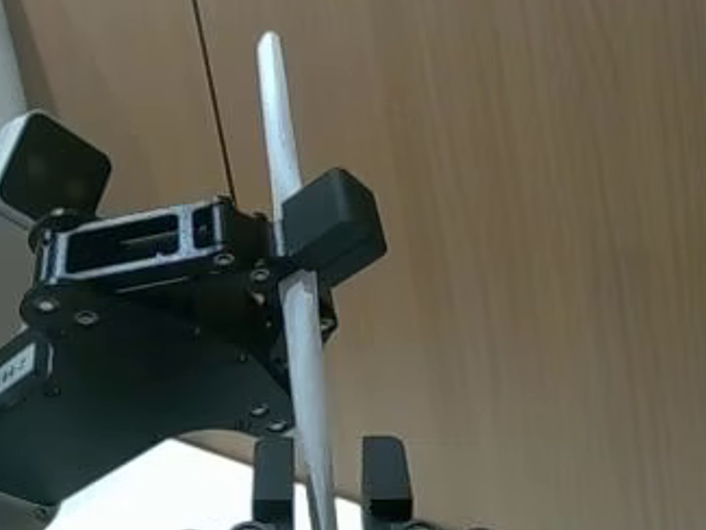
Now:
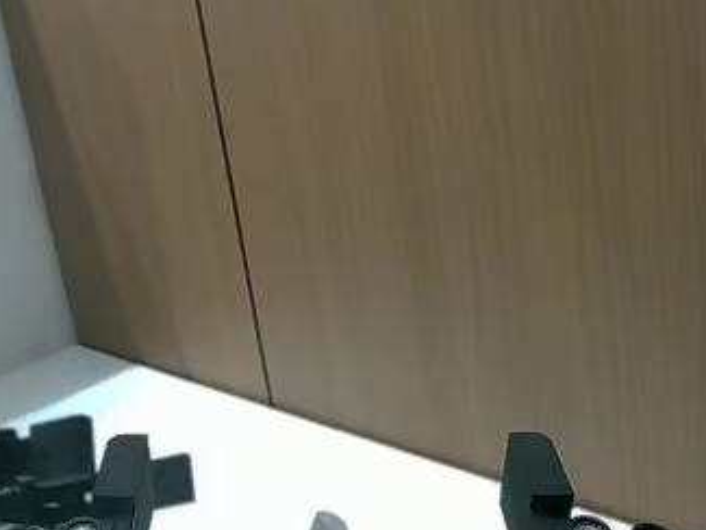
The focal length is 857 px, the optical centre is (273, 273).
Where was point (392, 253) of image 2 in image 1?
[404, 319]
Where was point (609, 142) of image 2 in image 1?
[622, 203]
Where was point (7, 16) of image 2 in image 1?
[27, 84]
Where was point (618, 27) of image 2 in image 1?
[626, 85]
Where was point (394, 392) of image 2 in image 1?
[410, 463]
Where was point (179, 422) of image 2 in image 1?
[192, 493]
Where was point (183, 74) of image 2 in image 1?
[195, 139]
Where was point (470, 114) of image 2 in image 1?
[479, 176]
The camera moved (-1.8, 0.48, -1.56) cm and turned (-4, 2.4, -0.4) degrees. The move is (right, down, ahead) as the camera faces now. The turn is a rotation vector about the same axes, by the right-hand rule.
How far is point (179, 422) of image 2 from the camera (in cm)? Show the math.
Match in image 1: (192, 493)
Lens distortion: small
Corrected for the turn = (192, 493) rotated by (4, -2.4, 0.4) degrees = (156, 430)
Parallax in x = 156 - 179 = -23 px
Pixels from centre = 156 - 273 = -117 px
Depth = (focal length * move right - pixels from centre * move ahead) / parallax = (857 * (-1.8) - (-117) * (-1.56)) / (-23) = (-1542.6 - 182.52) / (-23) = -1725.12 / (-23) = 75.0 cm
